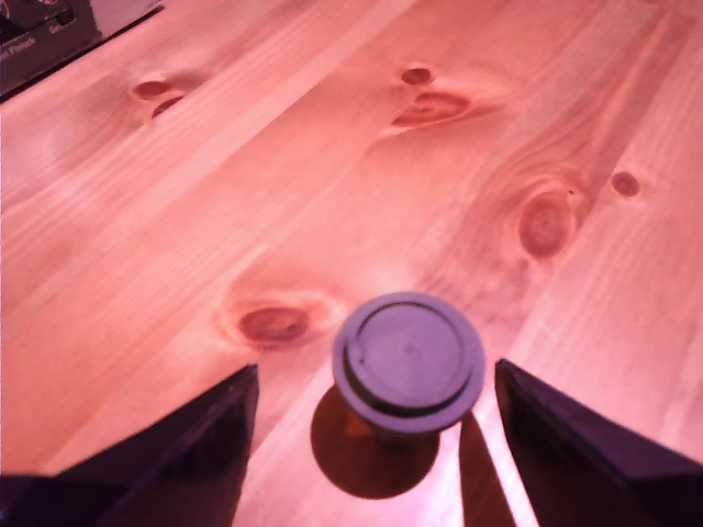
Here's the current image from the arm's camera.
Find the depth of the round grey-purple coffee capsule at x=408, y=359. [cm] It's 11.4 centimeters away.
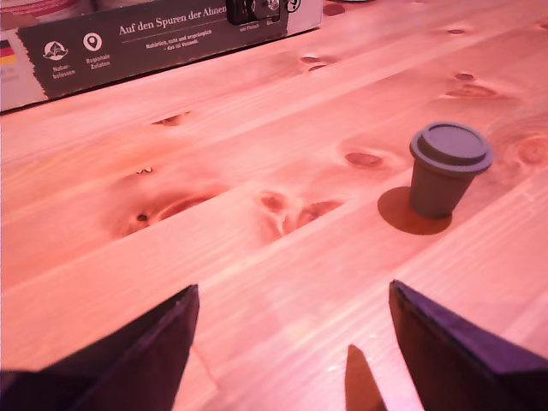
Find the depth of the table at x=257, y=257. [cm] It's 18.5 centimeters away.
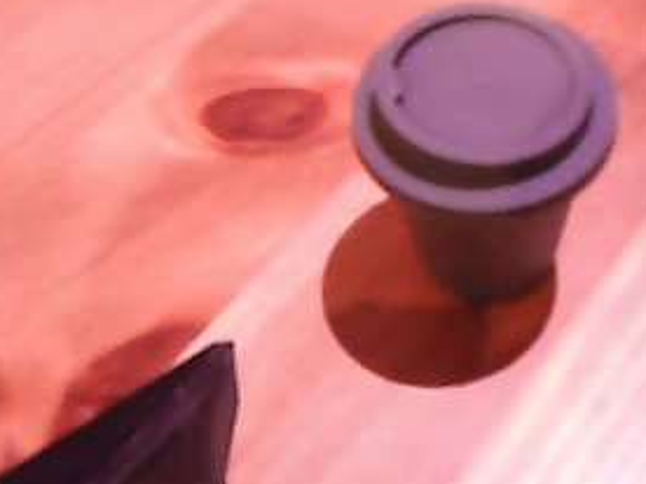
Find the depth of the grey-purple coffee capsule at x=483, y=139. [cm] It's 13.4 centimeters away.
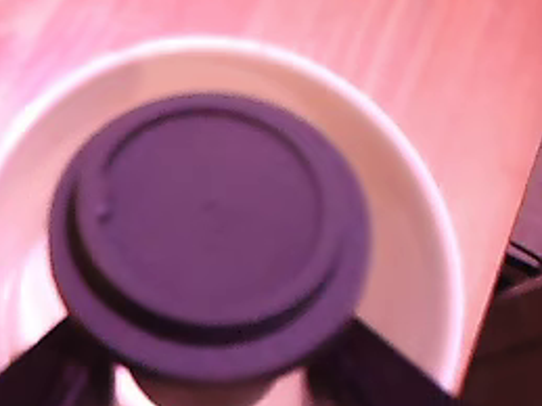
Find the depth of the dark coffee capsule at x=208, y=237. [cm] It's 10.3 centimeters away.
